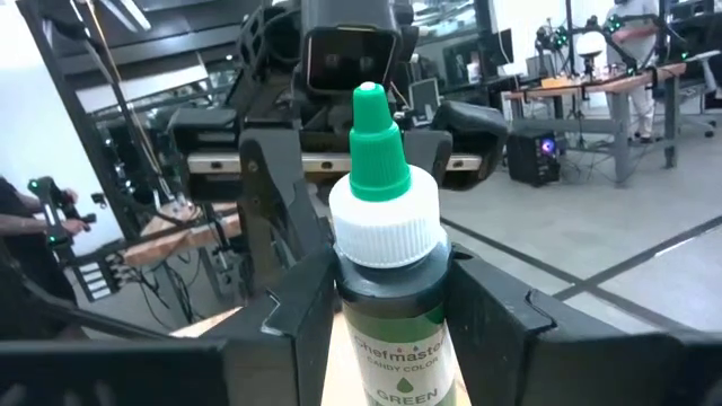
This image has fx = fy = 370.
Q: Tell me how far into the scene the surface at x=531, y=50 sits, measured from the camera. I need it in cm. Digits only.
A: 373
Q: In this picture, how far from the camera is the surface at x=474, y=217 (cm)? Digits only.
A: 318
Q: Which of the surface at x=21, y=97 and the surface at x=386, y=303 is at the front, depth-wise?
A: surface at x=386, y=303
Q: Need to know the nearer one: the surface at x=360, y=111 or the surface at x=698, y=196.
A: surface at x=360, y=111
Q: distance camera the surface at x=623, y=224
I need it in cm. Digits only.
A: 243
